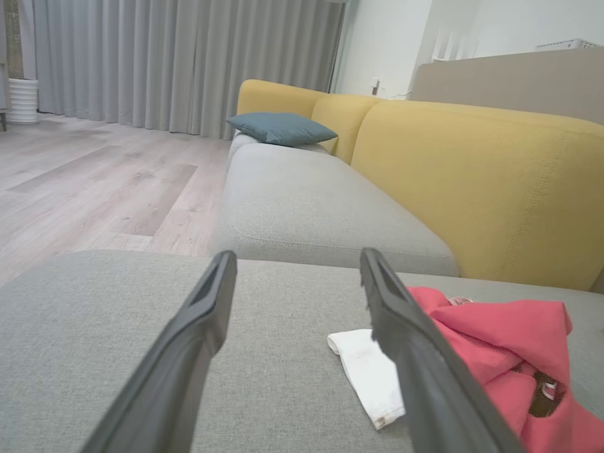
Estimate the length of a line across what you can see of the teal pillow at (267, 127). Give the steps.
Physical span ≈ 60.2 cm
Edges: (230, 124), (336, 133)
Apparent span = sqrt((336 - 230)^2 + (133 - 124)^2) = 106 px
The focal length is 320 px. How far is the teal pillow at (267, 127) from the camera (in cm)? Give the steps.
Distance from the camera = focal length * physical span / apparent span = 320 * 60.2 / 106 = 181.7 cm
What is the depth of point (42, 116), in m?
3.009
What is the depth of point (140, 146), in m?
2.574
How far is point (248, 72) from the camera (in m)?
3.366
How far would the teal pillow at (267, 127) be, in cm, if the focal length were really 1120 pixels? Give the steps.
Distance from the camera = focal length * physical span / apparent span = 1120 * 60.2 / 106 = 636.1 cm
